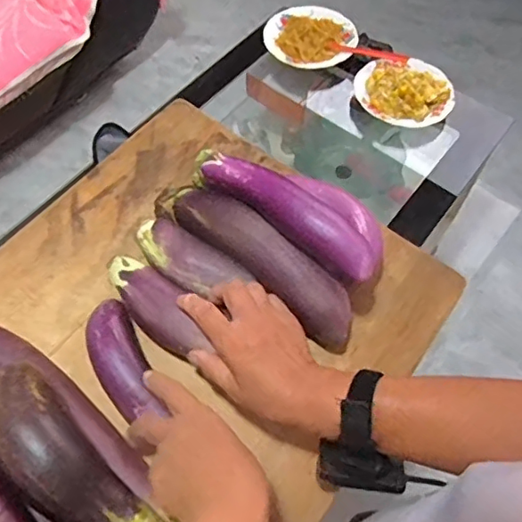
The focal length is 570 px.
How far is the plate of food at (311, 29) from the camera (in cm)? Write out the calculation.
Edges: (262, 37), (358, 37)
Actual size ≈ 21.1 cm
Size in the image = 358 - 262 = 96 px
Distance = focal length · actual size / size in the image = 570 · 21.1 / 96 = 125.3 cm
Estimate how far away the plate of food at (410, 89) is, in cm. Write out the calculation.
Edges: (353, 93), (455, 93)
Actual size ≈ 21.1 cm
Size in the image = 455 - 353 = 102 px
Distance = focal length · actual size / size in the image = 570 · 21.1 / 102 = 117.9 cm
